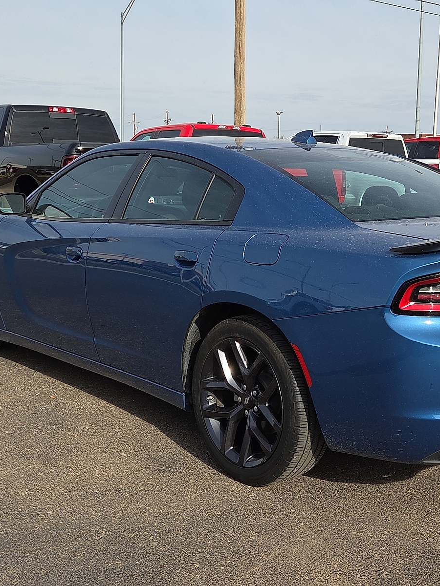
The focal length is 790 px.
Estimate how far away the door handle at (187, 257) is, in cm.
344.8
